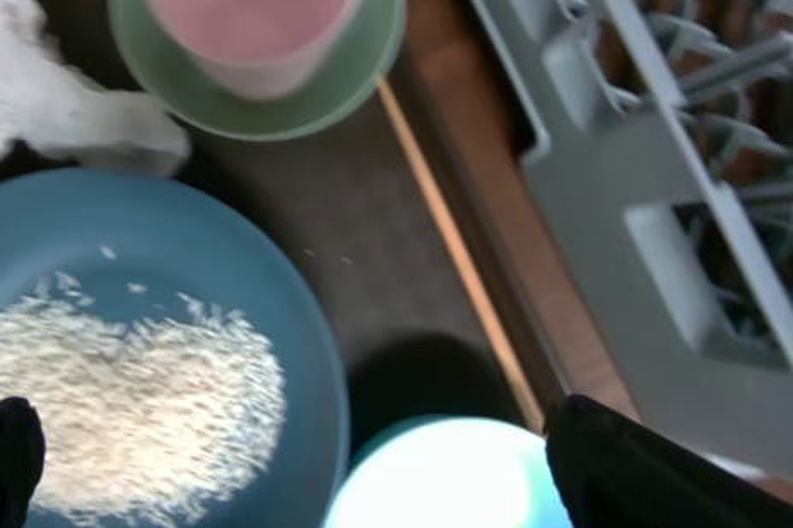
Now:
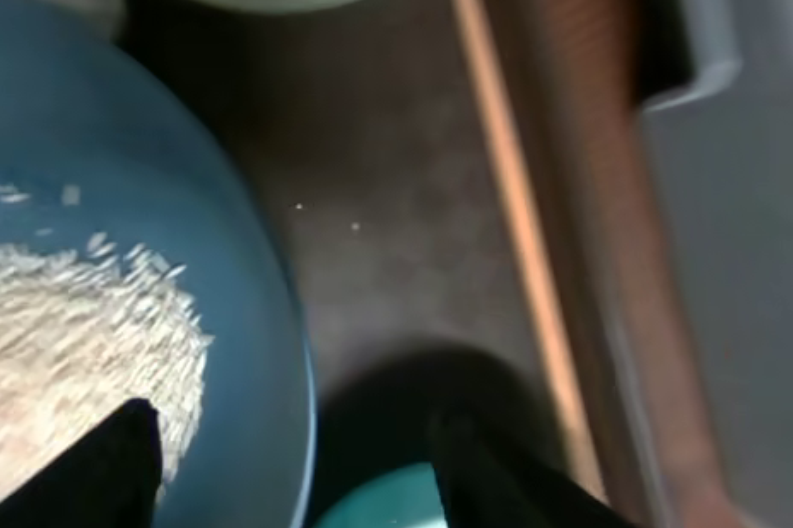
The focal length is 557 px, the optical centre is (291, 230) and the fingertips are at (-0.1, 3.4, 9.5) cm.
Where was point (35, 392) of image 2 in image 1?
[174, 406]
